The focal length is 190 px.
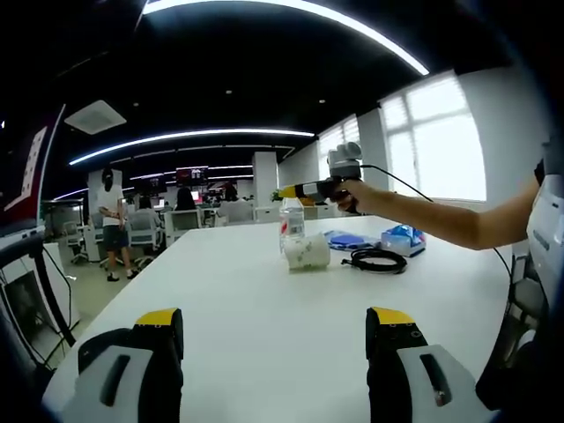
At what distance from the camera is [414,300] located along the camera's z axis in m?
0.208

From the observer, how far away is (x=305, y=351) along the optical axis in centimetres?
15.5

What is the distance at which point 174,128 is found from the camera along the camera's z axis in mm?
3611

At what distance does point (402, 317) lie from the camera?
0.246 ft

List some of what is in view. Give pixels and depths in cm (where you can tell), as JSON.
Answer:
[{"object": "white table", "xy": [263, 299], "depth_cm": 27.0}, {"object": "blue-and-white packet", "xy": [401, 239], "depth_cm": 41.7}, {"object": "paper cup", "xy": [307, 252], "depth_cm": 35.6}, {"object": "coiled black cable", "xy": [379, 260]}]

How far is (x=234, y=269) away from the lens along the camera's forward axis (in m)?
0.397

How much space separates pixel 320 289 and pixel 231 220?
3.084 m

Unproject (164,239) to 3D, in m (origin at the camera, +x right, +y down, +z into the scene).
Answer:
(-2.110, 0.327, 2.875)

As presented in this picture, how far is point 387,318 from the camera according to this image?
0.255 ft

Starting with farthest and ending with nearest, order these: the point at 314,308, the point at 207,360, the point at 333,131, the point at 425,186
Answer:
the point at 333,131, the point at 425,186, the point at 314,308, the point at 207,360

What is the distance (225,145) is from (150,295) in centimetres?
551.2

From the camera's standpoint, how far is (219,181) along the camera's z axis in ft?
18.314

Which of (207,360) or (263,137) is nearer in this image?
(207,360)

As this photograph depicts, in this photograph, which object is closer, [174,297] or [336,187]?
[174,297]

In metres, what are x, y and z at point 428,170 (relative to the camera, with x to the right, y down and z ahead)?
(2.249, -0.773, 2.104)

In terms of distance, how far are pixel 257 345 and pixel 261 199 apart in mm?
5671

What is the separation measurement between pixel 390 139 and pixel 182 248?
360.0 centimetres

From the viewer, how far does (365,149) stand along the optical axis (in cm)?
341.4
